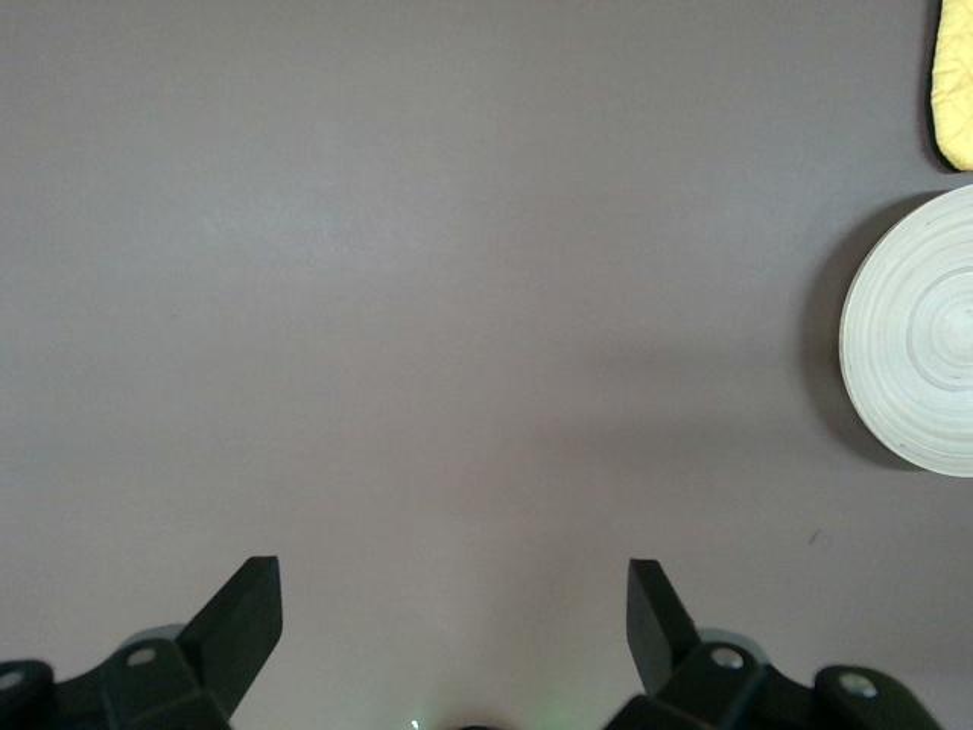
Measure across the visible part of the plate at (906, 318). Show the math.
Real span ≈ 24.6 cm
Edges: (906, 216), (906, 458)
Span in pixels = 458 - 216 = 242 px
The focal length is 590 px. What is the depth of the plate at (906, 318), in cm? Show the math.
Distance from the camera = focal length * real span / span in pixels = 590 * 24.6 / 242 = 60.0 cm
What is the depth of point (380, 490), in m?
0.661
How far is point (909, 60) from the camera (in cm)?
58.8
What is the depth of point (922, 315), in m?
0.612
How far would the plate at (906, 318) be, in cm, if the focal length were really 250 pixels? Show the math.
Distance from the camera = focal length * real span / span in pixels = 250 * 24.6 / 242 = 25.4 cm
